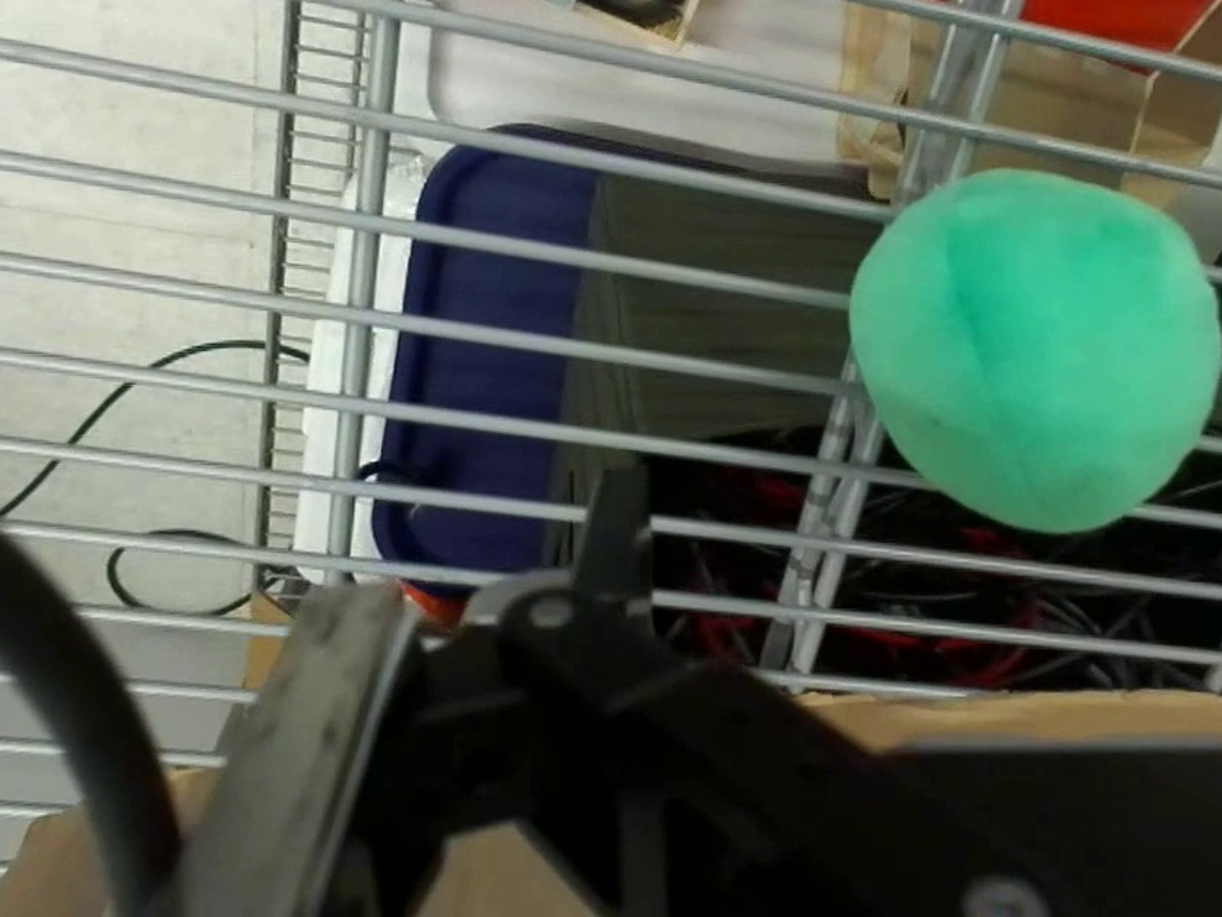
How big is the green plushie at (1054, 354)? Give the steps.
Real size ≈ 6.4 cm
Edges: (854, 288), (1210, 407)
Size in pixels = √((1210 − 854)² + (407 − 288)²) = 375 px
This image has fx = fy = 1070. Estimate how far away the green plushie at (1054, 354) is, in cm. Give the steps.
Distance = focal length × real size / size in pixels = 1070 × 6.4 / 375 = 18.3 cm
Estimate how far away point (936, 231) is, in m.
0.18
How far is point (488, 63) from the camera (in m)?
0.58
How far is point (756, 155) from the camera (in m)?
0.62
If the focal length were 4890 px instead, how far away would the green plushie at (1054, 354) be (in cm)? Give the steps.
Distance = focal length × real size / size in pixels = 4890 × 6.4 / 375 = 83.5 cm
